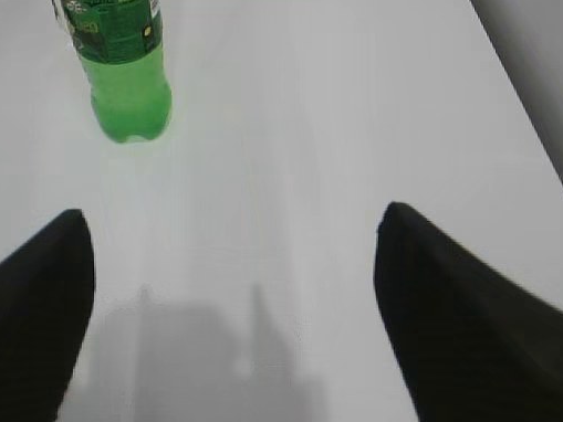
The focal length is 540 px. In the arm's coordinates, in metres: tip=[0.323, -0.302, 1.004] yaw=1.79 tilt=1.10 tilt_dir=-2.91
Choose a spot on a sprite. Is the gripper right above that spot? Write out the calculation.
Sprite: pixel (110, 24)
Going straight down, the gripper lands: below the image
Gap right in the image ≈ -0.070 m
Gap up in the image ≈ 0.183 m
Image right, in the arm's axes = (cos(yaw), sin(yaw)) = (cos(1.79), sin(1.79)) = (-0.217, 0.976)
Image up, in the arm's axes = (-sin(yaw), cos(yaw)) = (-0.976, -0.217)
Move = gap right * image right + gap up * image up = -0.070 * (-0.217, 0.976) + 0.183 * (-0.976, -0.217) = (-0.163, -0.108) m
New position = tip + move = (0.323, -0.302) + (-0.163, -0.108) = (0.160, -0.410) m
Length of the move = sqrt((-0.163)^2 + (-0.108)^2) = 0.196 m
Lined up (within 0.02 m)? 0.196 >= 0.02, so no
